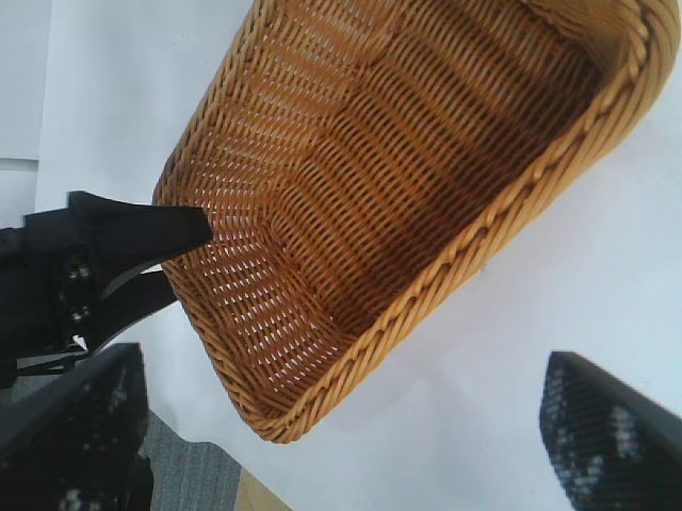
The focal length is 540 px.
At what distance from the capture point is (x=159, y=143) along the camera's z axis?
492 millimetres

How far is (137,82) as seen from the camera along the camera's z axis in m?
0.51

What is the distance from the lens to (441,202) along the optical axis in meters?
0.32

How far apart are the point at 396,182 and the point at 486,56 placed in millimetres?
86

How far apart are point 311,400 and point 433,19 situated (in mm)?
226

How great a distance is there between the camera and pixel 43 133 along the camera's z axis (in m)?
0.62

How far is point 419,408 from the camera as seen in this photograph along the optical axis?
332mm

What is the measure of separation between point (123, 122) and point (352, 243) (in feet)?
0.97

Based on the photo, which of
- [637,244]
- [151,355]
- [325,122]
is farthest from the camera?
[151,355]

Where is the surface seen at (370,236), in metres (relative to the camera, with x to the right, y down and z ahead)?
(0.017, -0.004, 0.349)

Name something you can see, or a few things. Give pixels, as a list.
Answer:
- basket (501, 217)

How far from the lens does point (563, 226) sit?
0.28 meters

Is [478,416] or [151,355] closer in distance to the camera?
[478,416]

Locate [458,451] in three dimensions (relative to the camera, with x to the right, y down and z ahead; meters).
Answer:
(0.066, 0.120, 0.317)

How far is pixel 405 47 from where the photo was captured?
0.33 m

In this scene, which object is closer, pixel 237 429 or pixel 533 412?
pixel 533 412

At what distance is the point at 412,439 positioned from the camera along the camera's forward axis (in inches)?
13.23

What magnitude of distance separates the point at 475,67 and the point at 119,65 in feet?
1.21
